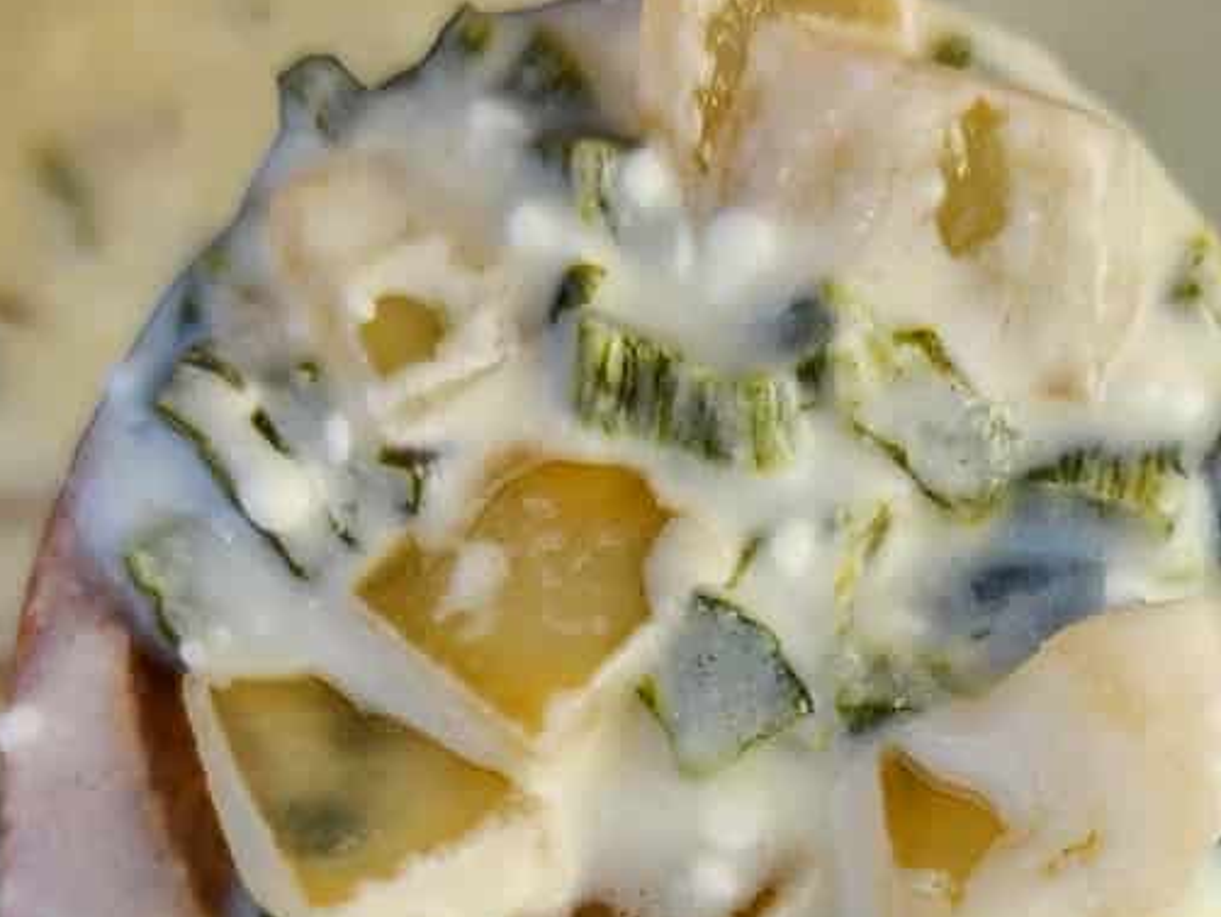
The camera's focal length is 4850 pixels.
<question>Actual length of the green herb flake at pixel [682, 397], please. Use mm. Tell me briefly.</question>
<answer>Looks like 11 millimetres.</answer>
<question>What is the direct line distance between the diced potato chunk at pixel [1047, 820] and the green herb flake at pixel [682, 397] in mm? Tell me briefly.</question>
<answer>It's about 26 millimetres.</answer>
